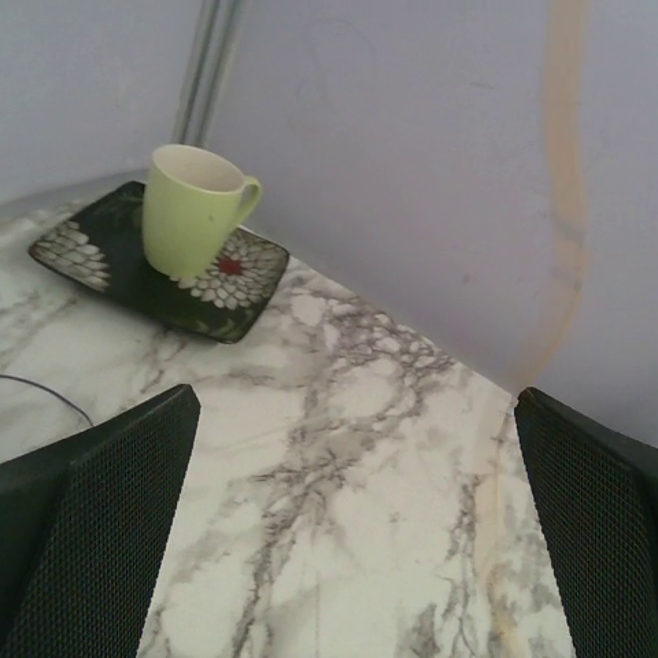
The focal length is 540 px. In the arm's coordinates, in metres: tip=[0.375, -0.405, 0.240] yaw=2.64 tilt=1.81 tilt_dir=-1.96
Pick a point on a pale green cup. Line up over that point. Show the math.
Pale green cup: pixel (200, 198)
Where the gripper would land: below the picture
Gap right in the picture: about -0.093 m
Gap up in the picture: about 0.321 m
Picture right, in the arm's axes = (cos(yaw), sin(yaw)) = (cos(2.64), sin(2.64)) = (-0.877, 0.481)
Picture up, in the arm's axes = (-sin(yaw), cos(yaw)) = (-0.481, -0.877)
Move = gap right * picture right + gap up * picture up = -0.093 * (-0.877, 0.481) + 0.321 * (-0.481, -0.877) = (-0.073, -0.326) m
Goal = tip + move = (0.375, -0.405) + (-0.073, -0.326) = (0.302, -0.731) m
Distance to move = sqrt((-0.073)^2 + (-0.326)^2) = 0.334 m
Lined up to begin with (within 0.02 m)? 0.334 >= 0.02, so no
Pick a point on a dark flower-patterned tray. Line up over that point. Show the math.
Dark flower-patterned tray: pixel (96, 250)
Where the gripper would land: below the picture
Gap right in the picture: about -0.171 m
Gap up in the picture: about 0.335 m
Picture right, in the arm's axes = (cos(yaw), sin(yaw)) = (cos(2.64), sin(2.64)) = (-0.877, 0.481)
Picture up, in the arm's axes = (-sin(yaw), cos(yaw)) = (-0.481, -0.877)
Move = gap right * picture right + gap up * picture up = -0.171 * (-0.877, 0.481) + 0.335 * (-0.481, -0.877) = (-0.011, -0.376) m
Goal = tip + move = (0.375, -0.405) + (-0.011, -0.376) = (0.364, -0.781) m
Distance to move = sqrt((-0.011)^2 + (-0.376)^2) = 0.376 m
Lined up to begin with (within 0.02 m)? 0.376 >= 0.02, so no
